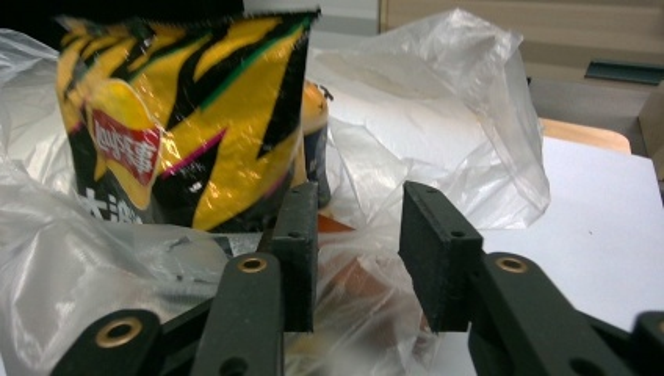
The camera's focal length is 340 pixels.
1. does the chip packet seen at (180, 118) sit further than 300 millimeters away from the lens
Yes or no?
No.
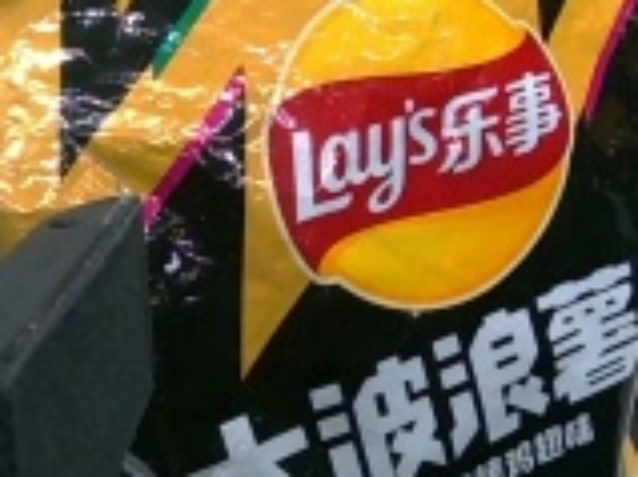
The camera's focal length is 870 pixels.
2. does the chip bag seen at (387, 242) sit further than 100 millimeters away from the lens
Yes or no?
Yes.
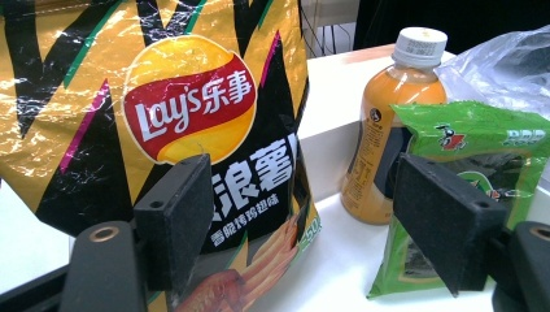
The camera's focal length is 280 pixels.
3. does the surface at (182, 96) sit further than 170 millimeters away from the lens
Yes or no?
No.
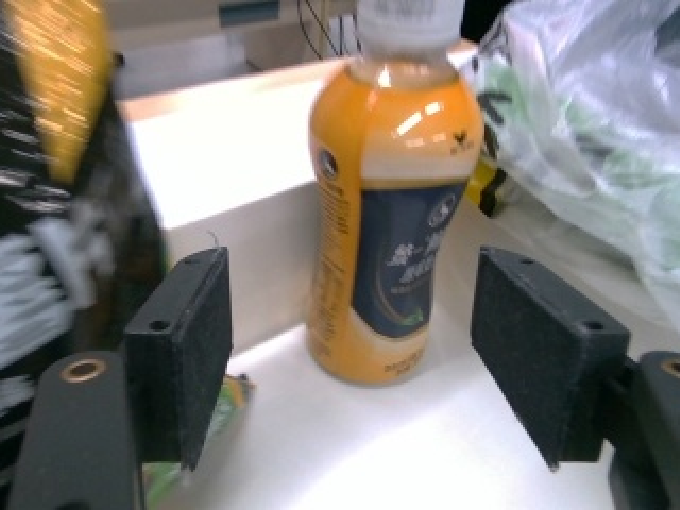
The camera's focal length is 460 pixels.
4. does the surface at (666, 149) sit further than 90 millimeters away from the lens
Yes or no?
Yes.
